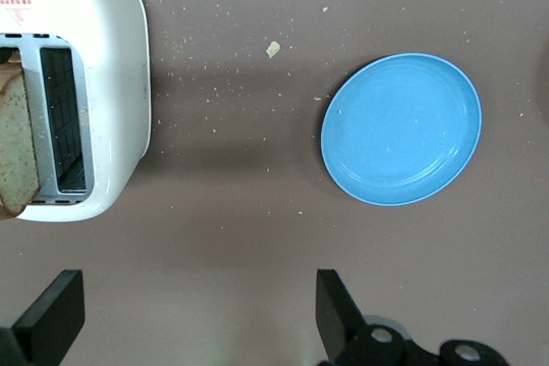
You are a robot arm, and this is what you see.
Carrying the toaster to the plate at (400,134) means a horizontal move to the right in the frame.
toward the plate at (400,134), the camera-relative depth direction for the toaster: farther
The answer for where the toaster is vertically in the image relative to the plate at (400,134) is up.
